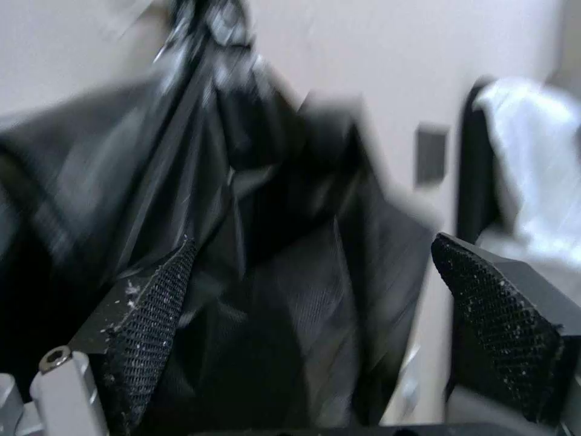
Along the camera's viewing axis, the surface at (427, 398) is 61.0 centimetres out.
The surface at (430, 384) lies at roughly 60.4 centimetres from the camera.
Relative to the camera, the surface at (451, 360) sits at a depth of 62.3 centimetres.
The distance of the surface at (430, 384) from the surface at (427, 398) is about 2.5 centimetres.
